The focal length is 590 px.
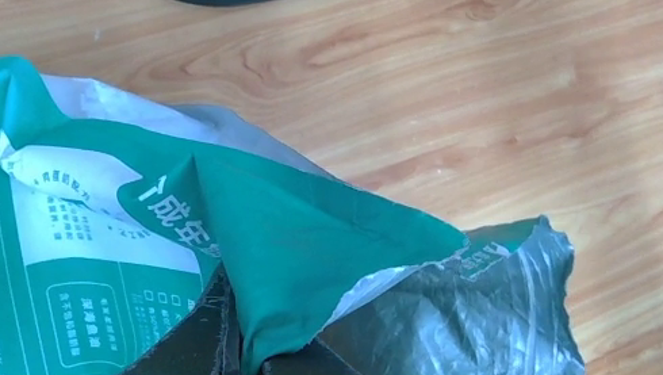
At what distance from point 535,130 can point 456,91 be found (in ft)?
0.24

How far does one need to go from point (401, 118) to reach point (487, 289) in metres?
0.28

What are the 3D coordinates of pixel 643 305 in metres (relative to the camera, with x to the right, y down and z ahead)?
(0.253, 0.097, 0.514)

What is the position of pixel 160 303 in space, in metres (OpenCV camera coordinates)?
(-0.052, 0.036, 0.173)

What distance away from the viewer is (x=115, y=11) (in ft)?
1.16

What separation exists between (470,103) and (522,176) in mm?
71

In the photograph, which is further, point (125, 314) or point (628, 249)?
point (628, 249)

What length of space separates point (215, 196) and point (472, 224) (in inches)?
13.49

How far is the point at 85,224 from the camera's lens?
0.18 m

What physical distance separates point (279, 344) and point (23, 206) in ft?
0.43

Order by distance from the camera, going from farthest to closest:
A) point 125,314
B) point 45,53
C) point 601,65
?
point 601,65 → point 45,53 → point 125,314

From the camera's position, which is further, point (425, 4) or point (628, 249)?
point (628, 249)

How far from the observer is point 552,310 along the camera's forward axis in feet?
0.55

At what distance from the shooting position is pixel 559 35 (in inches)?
18.51

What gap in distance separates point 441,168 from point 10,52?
0.30 m

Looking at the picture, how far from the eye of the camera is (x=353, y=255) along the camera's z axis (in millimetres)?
123

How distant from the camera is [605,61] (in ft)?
1.60

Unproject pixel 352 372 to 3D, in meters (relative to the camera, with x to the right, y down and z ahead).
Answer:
(0.003, 0.026, 0.083)

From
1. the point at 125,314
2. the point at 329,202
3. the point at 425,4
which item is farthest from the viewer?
the point at 425,4

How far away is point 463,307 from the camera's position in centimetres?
15.6

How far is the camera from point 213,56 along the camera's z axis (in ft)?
1.23

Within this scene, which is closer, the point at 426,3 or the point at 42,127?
the point at 42,127

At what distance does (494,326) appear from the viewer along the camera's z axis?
158mm
